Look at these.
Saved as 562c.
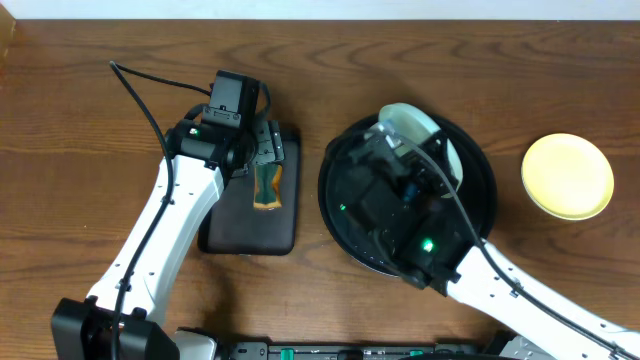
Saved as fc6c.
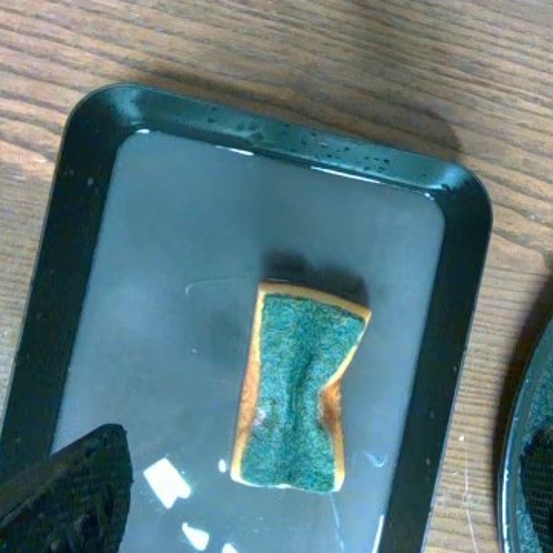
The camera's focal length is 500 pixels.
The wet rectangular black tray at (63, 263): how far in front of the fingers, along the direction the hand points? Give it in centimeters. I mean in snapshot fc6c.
About 13.2cm along the axis.
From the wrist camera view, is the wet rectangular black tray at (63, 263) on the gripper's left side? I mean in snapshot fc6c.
Yes
